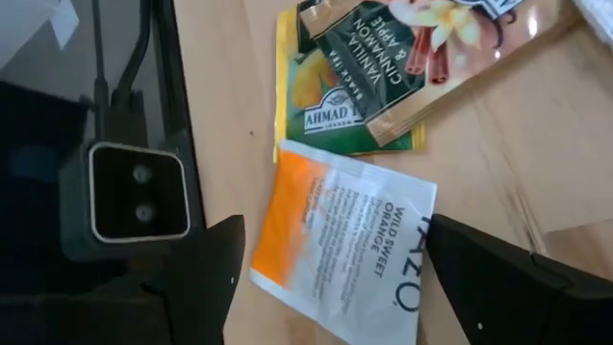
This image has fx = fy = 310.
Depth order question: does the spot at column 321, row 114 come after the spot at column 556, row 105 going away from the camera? yes
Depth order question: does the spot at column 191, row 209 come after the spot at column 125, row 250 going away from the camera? yes
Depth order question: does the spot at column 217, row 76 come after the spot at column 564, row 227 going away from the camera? yes
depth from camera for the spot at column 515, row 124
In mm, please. 95 mm
